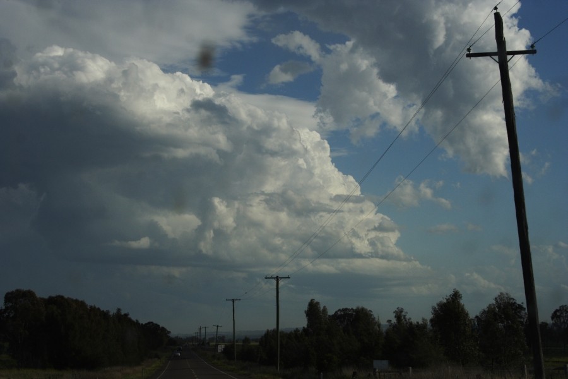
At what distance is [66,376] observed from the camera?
41906mm

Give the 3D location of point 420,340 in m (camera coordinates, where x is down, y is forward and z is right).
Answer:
(13.57, 52.75, 12.26)

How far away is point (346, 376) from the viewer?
3503cm

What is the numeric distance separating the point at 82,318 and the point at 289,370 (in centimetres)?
3128

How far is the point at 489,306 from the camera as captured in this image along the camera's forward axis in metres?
55.4

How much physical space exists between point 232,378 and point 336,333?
26114 mm

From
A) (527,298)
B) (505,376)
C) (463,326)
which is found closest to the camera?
(527,298)

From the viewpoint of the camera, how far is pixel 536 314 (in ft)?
43.6

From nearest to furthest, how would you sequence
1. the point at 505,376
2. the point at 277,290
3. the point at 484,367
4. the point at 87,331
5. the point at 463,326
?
the point at 505,376, the point at 484,367, the point at 463,326, the point at 277,290, the point at 87,331

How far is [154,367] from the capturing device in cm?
7212

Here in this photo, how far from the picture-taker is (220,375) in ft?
153

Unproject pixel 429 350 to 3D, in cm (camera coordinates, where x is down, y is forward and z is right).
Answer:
(1354, 4916, 1222)

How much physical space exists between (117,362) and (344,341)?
94.5ft

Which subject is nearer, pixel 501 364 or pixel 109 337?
pixel 501 364

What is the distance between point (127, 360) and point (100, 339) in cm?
1129

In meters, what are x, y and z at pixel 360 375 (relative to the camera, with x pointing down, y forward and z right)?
(10.65, 33.53, 4.39)

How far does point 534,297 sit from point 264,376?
33977 mm

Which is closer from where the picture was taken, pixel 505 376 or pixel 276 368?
pixel 505 376

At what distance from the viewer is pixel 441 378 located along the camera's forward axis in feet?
79.9

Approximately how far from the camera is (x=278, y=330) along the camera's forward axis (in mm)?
53031

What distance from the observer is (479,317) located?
56.6 m

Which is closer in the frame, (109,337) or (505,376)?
(505,376)

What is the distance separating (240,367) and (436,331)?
75.9ft
